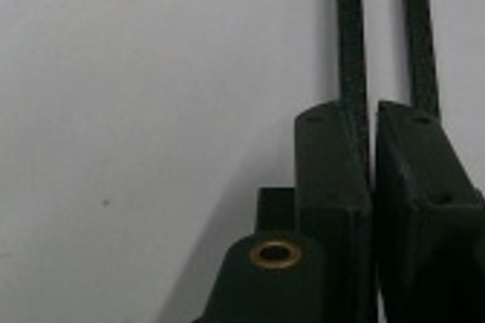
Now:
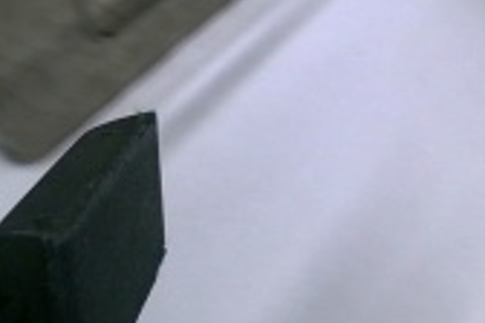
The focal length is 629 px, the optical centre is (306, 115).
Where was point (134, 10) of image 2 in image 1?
out of view
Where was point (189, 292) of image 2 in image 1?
out of view
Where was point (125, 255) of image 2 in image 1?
on the gripper
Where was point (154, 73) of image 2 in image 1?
out of view
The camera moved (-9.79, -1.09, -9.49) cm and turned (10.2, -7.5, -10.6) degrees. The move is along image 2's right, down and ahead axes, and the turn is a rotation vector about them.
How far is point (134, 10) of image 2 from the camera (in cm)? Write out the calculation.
Match in image 1: out of view, so can't triangulate
Estimated depth: about 20.4 cm
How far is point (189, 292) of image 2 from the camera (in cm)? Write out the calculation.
Match in image 1: out of view, so can't triangulate
Estimated depth: about 18.2 cm
